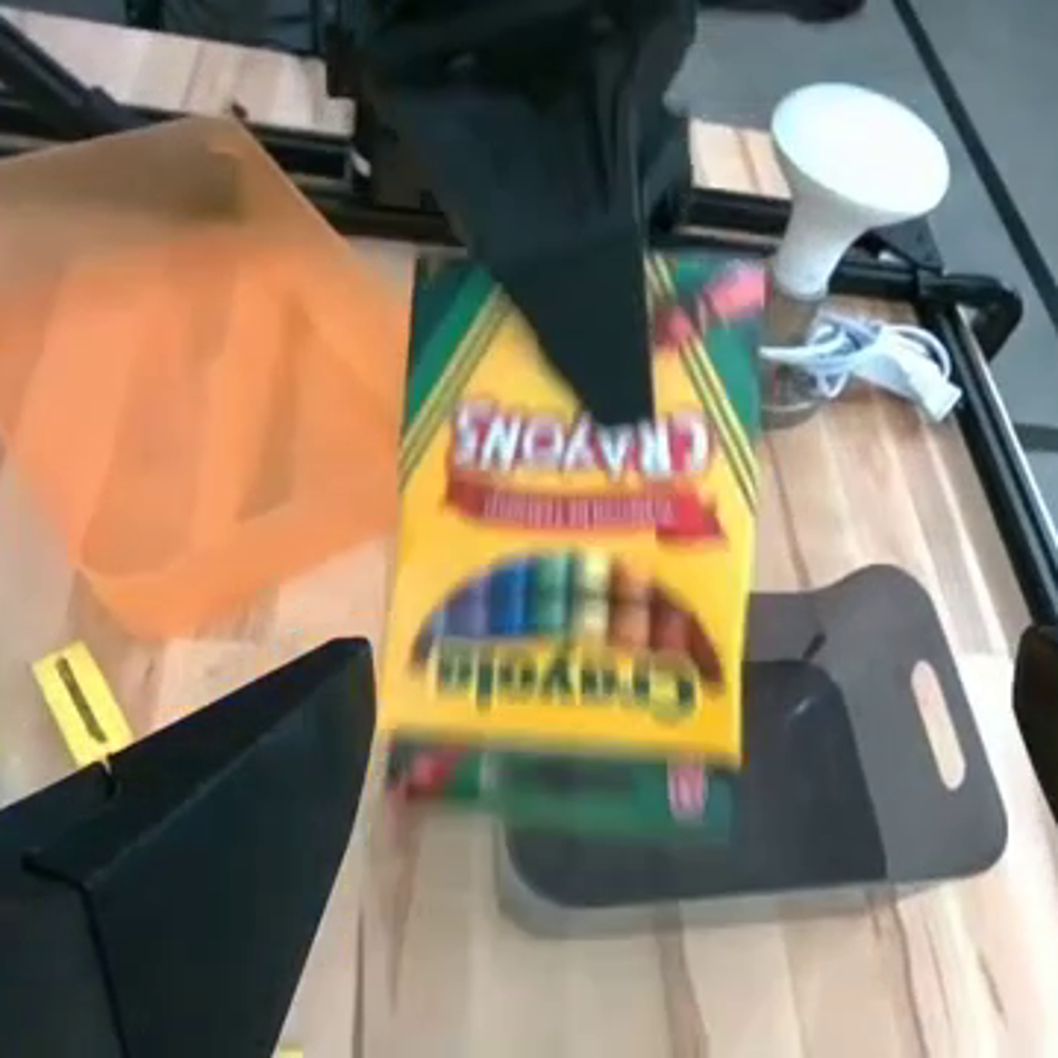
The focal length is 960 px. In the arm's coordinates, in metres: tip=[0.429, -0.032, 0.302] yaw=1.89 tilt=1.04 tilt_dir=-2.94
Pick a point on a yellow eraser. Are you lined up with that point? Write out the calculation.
Yellow eraser: pixel (74, 686)
Where the gripper would land, going straight down: below the picture
Offset right in the picture ≈ -0.182 m
Offset up in the picture ≈ 0.133 m
Picture right, in the arm's axes = (cos(yaw), sin(yaw)) = (cos(1.89), sin(1.89)) = (-0.314, 0.949)
Picture up, in the arm's axes = (-sin(yaw), cos(yaw)) = (-0.949, -0.314)
Move = offset right * picture right + offset up * picture up = -0.182 * (-0.314, 0.949) + 0.133 * (-0.949, -0.314) = (-0.069, -0.214) m
New position = tip + move = (0.429, -0.032) + (-0.069, -0.214) = (0.360, -0.246) m
Length of the move = sqrt((-0.069)^2 + (-0.214)^2) = 0.225 m
Lined up (within 0.02 m)? 0.225 >= 0.02, so no
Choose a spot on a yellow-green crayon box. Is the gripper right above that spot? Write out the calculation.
Yellow-green crayon box: pixel (577, 539)
Where the gripper would land, going straight down: below the picture
Offset right in the picture ≈ -0.010 m
Offset up in the picture ≈ 0.058 m
Picture right, in the arm's axes = (cos(yaw), sin(yaw)) = (cos(1.89), sin(1.89)) = (-0.314, 0.949)
Picture up, in the arm's axes = (-sin(yaw), cos(yaw)) = (-0.949, -0.314)
Move = offset right * picture right + offset up * picture up = -0.010 * (-0.314, 0.949) + 0.058 * (-0.949, -0.314) = (-0.052, -0.028) m
New position = tip + move = (0.429, -0.032) + (-0.052, -0.028) = (0.377, -0.060) m
Length of the move = sqrt((-0.052)^2 + (-0.028)^2) = 0.059 m
Lined up (within 0.02 m)? 0.059 >= 0.02, so no
